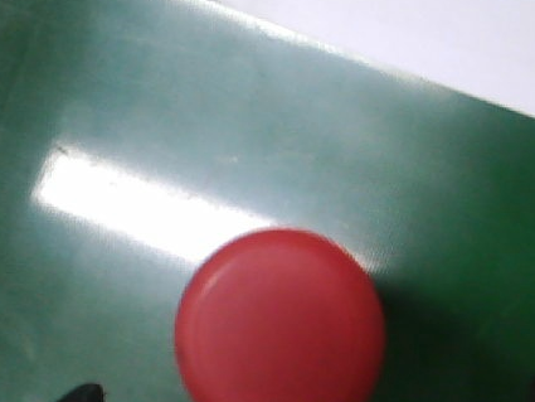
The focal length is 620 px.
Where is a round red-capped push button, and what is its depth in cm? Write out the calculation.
Pixel: (281, 330)
Edges: (192, 396), (368, 279)
Apparent size = √((368 - 192)² + (396 - 279)²) = 211 px
True size ≈ 3.9 cm
Distance = focal length · true size / apparent size = 620 · 3.9 / 211 = 11.5 cm
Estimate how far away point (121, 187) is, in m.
0.188
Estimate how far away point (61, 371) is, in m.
0.185
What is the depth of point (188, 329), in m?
0.115
